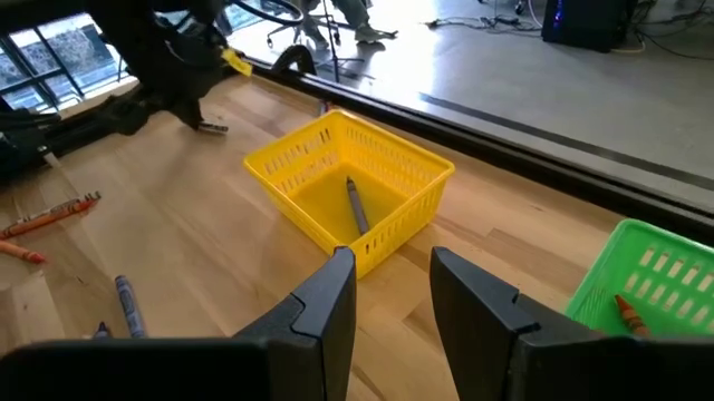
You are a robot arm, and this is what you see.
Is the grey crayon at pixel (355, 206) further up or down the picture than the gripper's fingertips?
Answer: up
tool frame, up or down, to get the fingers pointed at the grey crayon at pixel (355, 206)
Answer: down
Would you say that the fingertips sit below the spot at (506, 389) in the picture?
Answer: nope
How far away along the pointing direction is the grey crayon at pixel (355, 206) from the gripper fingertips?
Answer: 8.2in
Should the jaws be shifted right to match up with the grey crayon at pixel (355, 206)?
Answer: nope
